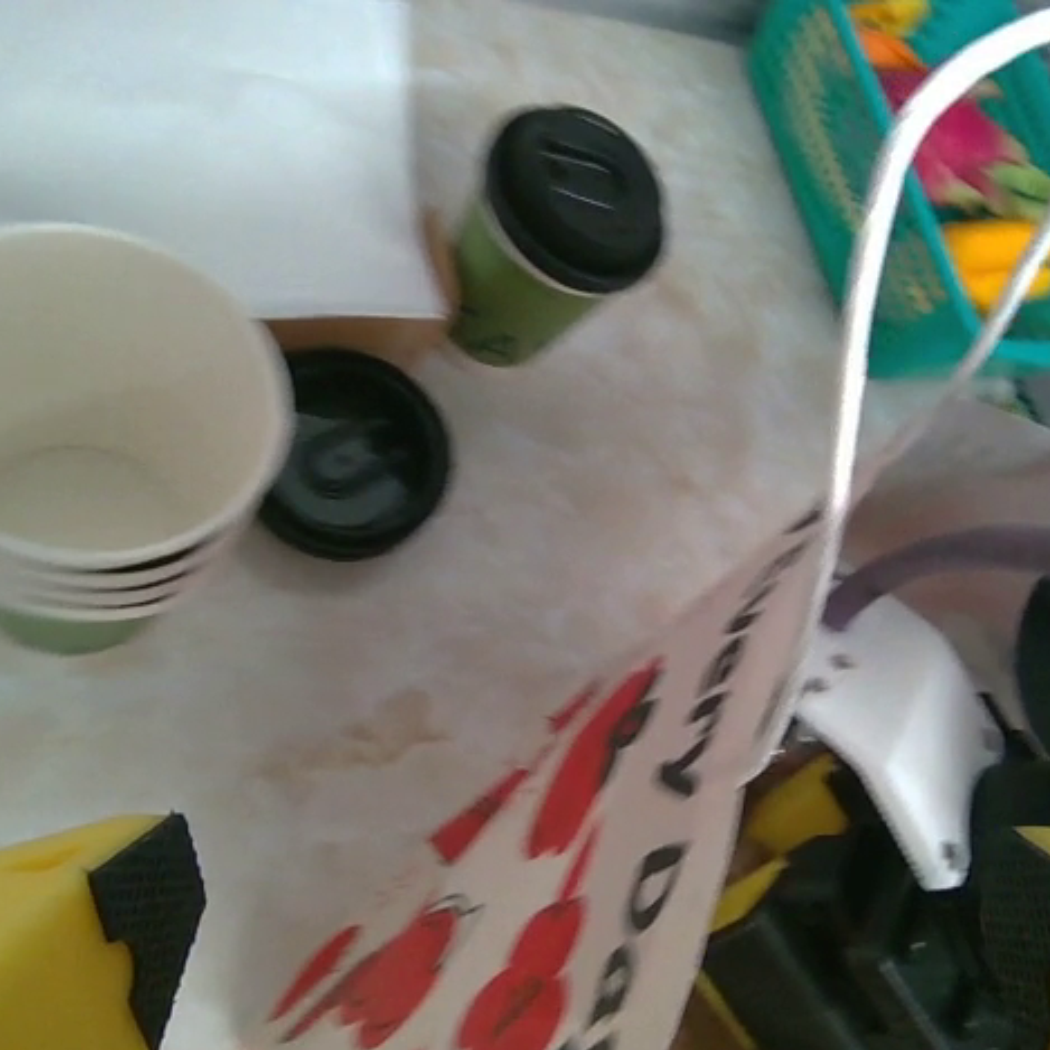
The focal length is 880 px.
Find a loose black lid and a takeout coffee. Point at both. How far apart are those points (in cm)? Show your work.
Loose black lid: at (350, 455), depth ≈ 38.4 cm
Takeout coffee: at (551, 236), depth ≈ 35.4 cm
Offset in the image plane ≈ 12.3 cm
Depth offset = 38.4 − 35.4 = 3.0 cm
Total distance = √(offset in the image plane² + depth offset²) = √(12.3² + 3.0²) = 12.7 cm
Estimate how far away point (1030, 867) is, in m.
0.086
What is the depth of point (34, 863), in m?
0.079
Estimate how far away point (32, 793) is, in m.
0.302
